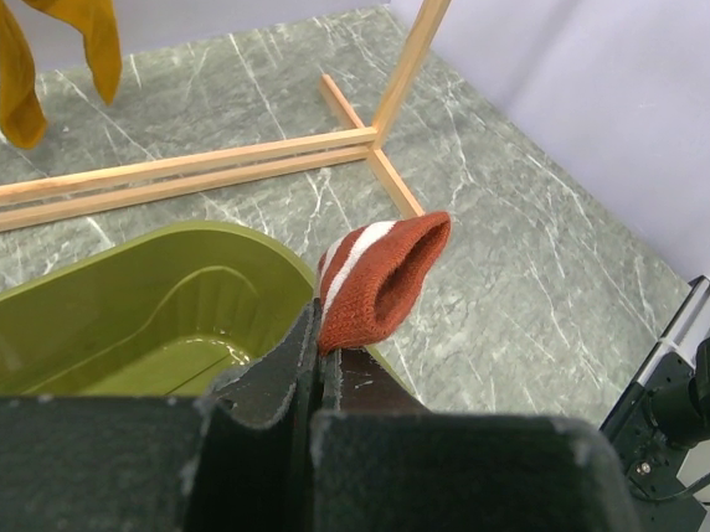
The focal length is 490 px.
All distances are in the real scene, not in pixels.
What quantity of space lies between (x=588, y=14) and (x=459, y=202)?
0.332m

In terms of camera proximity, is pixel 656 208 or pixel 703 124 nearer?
pixel 703 124

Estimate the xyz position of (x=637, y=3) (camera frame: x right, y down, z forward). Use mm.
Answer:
(373, -348, 635)

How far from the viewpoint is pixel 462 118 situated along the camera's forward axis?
76.4 cm

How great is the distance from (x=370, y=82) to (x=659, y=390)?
0.564 metres

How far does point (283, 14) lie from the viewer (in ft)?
2.440

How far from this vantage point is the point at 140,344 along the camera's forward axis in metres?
0.378

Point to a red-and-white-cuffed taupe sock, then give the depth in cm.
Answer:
[384,275], 11.1 cm

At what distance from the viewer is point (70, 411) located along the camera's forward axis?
0.033m

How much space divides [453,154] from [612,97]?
248 mm

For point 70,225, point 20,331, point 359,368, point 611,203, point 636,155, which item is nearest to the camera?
point 359,368

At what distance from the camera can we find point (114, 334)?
34.4cm

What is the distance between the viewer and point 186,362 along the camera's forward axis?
0.405 metres

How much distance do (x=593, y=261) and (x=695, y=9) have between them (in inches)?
13.17

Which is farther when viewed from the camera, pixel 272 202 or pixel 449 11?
pixel 449 11

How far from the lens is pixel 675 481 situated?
513 mm

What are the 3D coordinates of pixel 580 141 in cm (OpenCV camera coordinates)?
(35.8, -19.7, 76.8)

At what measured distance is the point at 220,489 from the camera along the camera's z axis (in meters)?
0.041
